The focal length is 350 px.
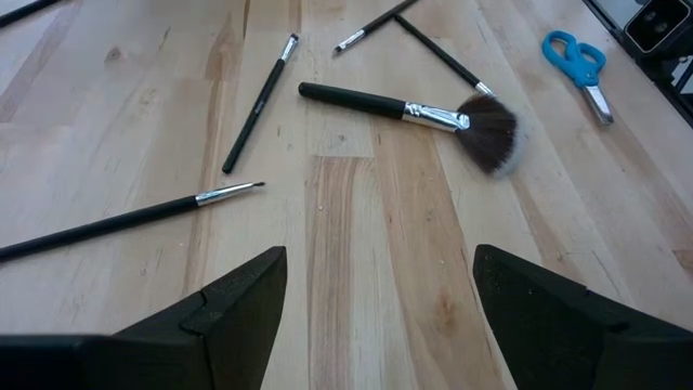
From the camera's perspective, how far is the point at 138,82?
0.723ft

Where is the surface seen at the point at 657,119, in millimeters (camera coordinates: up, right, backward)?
(64, 249, -281)

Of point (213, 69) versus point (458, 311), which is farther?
point (213, 69)

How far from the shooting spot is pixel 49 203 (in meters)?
0.167

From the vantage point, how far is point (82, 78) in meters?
0.216

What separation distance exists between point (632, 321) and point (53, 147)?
24.7 centimetres

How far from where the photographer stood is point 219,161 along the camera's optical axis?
0.196 m

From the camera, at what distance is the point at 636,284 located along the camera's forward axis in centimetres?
18.9

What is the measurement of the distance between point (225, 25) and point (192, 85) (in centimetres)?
7.2

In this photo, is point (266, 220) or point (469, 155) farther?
point (469, 155)

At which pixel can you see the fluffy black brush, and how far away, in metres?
[417, 112], 0.227 metres

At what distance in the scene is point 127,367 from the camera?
0.136 feet

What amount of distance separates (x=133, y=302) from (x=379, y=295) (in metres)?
0.107

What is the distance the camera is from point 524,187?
0.218 meters

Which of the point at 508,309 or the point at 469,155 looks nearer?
the point at 508,309

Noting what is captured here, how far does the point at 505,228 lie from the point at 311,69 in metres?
0.168

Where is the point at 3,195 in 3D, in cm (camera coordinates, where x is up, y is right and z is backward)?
(0.1, -16.6, -16.6)

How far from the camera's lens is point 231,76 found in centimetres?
23.6
